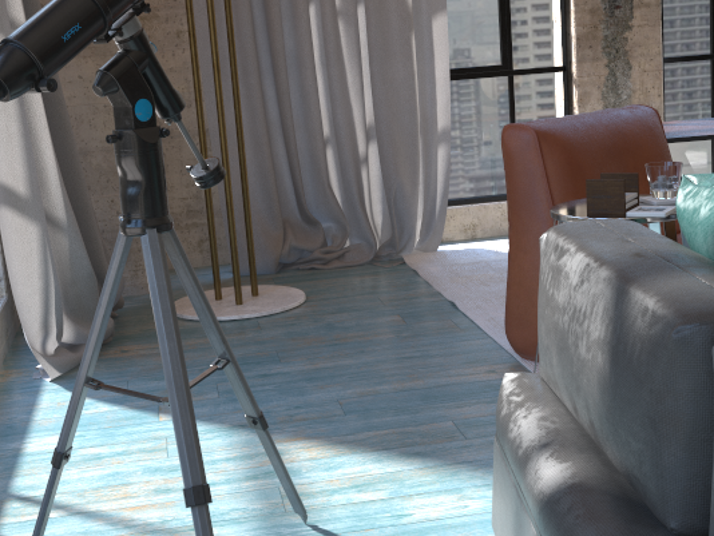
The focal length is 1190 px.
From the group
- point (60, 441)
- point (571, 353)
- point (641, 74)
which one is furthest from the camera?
point (641, 74)

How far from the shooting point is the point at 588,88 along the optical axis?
595 centimetres

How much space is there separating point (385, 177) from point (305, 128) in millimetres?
437

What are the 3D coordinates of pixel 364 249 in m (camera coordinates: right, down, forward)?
(0.04, -0.09, 5.58)

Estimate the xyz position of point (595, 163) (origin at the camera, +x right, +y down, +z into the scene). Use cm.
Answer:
(75, -33, 373)

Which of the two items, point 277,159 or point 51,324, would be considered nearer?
point 51,324

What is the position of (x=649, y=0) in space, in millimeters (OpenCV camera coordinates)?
(1460, -1335, 5920)

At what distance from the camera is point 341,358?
400cm

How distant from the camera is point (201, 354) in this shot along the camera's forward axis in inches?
165

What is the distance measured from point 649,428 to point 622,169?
228 cm

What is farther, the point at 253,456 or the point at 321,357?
the point at 321,357

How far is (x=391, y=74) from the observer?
5484 millimetres

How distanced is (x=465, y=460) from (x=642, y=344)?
1.36 meters

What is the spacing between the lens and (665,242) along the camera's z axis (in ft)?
6.78

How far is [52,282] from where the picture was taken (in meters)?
4.02

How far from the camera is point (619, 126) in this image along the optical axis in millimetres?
3873

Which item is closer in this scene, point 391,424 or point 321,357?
point 391,424

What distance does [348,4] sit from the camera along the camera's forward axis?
5458 mm

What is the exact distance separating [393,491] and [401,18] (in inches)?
123

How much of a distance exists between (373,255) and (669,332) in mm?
3947

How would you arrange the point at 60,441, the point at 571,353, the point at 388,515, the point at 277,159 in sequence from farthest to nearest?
1. the point at 277,159
2. the point at 388,515
3. the point at 60,441
4. the point at 571,353

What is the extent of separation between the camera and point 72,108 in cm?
507

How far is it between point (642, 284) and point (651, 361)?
180mm
